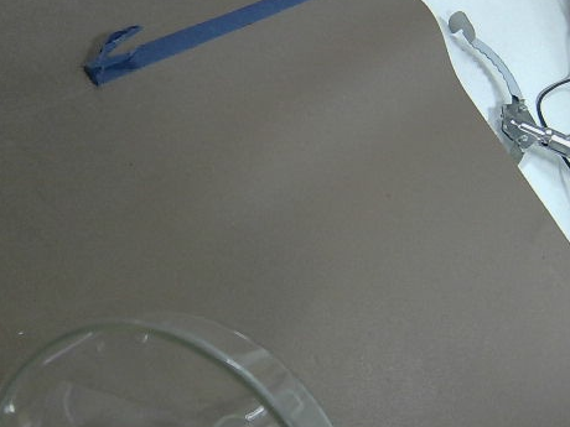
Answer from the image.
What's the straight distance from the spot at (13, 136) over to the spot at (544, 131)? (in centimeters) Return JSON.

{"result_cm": 49.9}

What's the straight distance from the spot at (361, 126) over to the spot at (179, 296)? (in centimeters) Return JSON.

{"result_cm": 14.9}

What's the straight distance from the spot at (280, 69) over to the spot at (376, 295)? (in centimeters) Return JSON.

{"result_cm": 12.6}

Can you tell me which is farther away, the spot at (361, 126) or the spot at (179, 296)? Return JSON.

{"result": "spot at (361, 126)"}

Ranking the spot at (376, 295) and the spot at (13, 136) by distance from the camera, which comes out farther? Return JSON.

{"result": "spot at (376, 295)"}

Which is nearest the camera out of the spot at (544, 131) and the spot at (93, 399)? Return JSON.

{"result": "spot at (93, 399)"}

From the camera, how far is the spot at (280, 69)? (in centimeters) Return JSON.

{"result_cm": 30.4}

